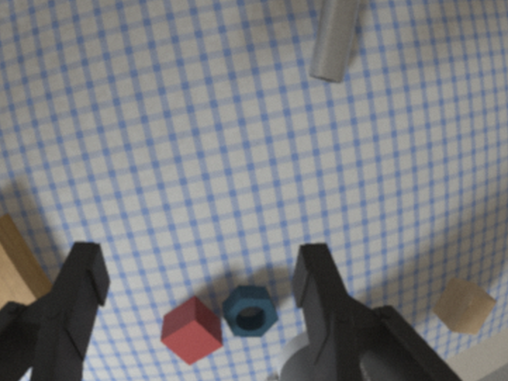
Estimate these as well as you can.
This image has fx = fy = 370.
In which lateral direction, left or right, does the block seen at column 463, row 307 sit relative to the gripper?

right

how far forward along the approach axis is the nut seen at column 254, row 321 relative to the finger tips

0.048 metres

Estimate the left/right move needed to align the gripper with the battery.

0.073 metres to the right

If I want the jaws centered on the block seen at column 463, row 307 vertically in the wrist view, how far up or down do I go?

0.104 metres down

